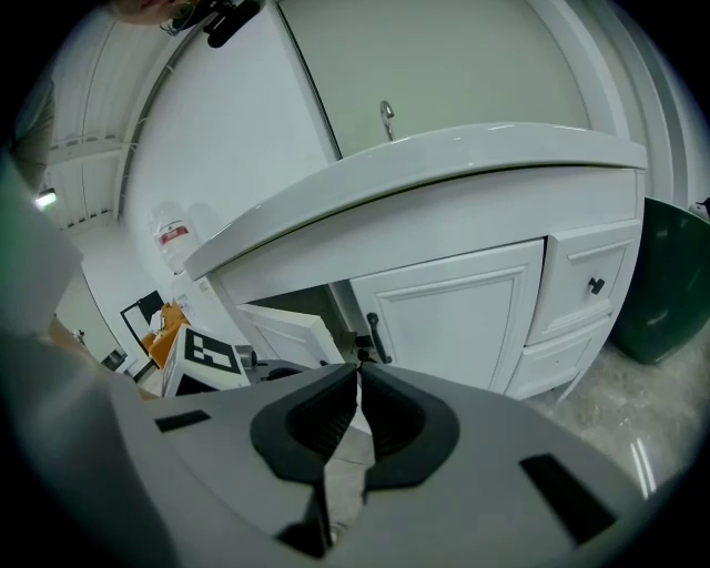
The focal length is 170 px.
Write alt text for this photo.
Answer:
Gripper in front of a white bathroom-style vanity with an open door.
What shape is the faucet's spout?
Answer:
Curved, like a hook
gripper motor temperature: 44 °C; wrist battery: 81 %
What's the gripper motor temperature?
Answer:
44 °C
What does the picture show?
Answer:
A fisheye view past a gripper's dark jaws shows a white vanity cabinet with one door ajar, a metal faucet and a mirror above it, and a dark green bin-like object to the right.
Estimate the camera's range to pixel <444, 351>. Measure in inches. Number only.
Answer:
10.9
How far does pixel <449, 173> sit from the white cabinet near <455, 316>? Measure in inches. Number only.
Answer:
7.9
